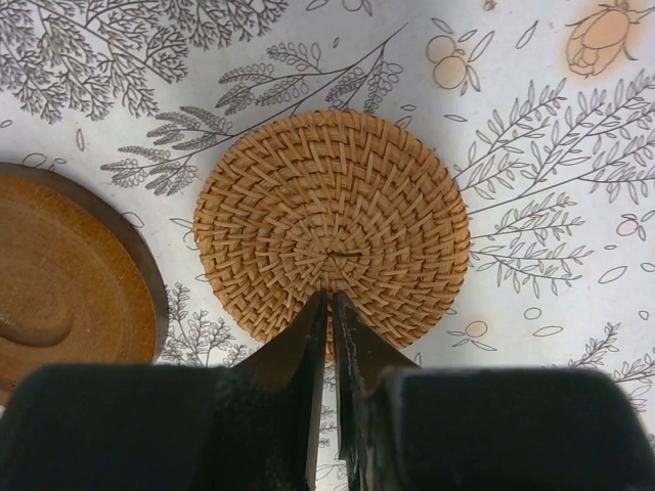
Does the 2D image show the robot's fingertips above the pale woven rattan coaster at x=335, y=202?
no
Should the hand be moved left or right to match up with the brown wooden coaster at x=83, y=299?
left
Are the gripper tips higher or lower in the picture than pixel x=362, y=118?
lower
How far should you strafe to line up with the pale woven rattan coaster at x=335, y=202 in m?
right 0.002m
